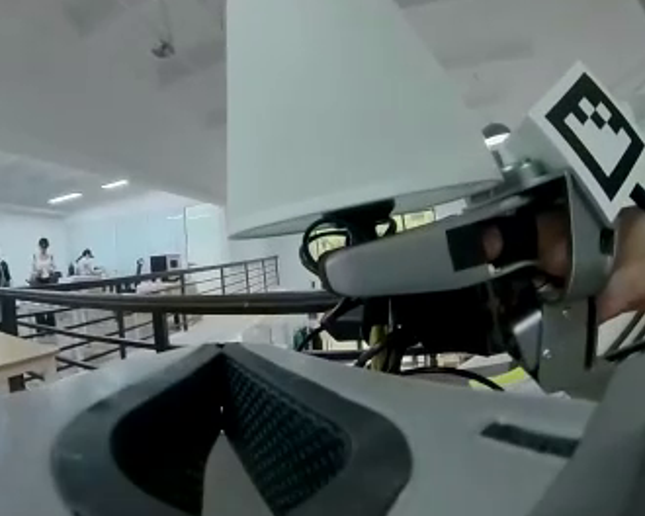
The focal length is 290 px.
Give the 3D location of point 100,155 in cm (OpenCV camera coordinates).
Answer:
(-227.3, -104.3, 235.0)

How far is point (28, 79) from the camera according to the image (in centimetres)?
131.9

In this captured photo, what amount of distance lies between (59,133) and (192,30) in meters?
1.848

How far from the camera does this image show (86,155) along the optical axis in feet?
7.043

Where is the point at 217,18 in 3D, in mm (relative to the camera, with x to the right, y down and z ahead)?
(-919, -2507, 2328)

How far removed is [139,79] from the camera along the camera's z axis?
274.7 cm

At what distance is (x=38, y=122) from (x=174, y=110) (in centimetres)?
237.0

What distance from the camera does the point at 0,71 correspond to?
1047 millimetres

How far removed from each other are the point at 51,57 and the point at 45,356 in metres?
2.662

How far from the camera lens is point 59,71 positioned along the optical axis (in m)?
1.629

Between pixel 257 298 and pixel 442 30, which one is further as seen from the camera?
pixel 442 30

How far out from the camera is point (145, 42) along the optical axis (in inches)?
88.41

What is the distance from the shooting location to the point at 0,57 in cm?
101.1

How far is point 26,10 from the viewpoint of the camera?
108.0 centimetres

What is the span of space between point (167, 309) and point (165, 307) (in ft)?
0.040

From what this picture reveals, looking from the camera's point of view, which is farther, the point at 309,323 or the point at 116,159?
the point at 309,323

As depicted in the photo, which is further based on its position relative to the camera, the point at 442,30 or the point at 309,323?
the point at 309,323

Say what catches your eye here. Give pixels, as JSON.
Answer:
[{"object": "shade", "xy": [348, 94]}]
